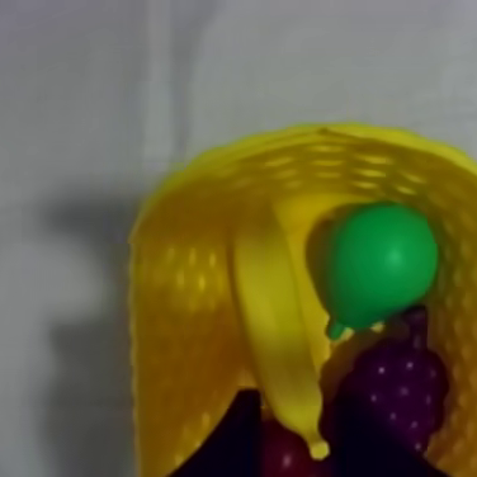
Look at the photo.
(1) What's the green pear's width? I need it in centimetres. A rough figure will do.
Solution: Looks like 7 centimetres.
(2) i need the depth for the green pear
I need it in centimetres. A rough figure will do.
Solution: Its depth is about 27 centimetres.
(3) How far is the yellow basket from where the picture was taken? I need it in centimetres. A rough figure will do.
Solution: Depth: 26 centimetres.
